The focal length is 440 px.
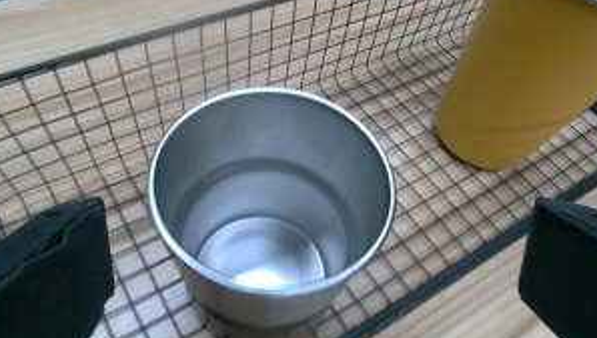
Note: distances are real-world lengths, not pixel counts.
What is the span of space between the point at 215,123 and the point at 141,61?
148 millimetres

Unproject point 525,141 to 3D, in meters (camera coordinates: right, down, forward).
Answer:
(0.117, -0.014, 0.232)

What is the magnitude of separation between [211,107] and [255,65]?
14.3 centimetres

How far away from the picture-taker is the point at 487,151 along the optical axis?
245 mm

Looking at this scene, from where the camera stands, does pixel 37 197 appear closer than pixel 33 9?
Yes

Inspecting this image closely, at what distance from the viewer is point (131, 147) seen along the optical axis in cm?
23.9

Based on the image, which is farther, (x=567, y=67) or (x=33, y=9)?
(x=33, y=9)

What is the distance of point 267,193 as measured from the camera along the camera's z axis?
0.674 feet

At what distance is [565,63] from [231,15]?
14.5 cm

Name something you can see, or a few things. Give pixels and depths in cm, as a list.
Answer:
- yellow cup [539,59]: 19.3 cm
- steel cup [273,213]: 21.8 cm

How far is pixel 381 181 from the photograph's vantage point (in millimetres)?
148

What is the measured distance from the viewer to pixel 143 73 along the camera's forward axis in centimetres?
27.2

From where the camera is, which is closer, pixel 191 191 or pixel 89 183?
pixel 191 191

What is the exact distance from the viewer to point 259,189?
203 mm

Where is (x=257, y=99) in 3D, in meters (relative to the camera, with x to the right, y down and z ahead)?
(-0.015, -0.026, 0.161)

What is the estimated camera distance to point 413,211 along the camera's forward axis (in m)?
0.239

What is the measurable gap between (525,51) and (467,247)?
0.325 feet

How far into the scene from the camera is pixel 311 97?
15.9 cm
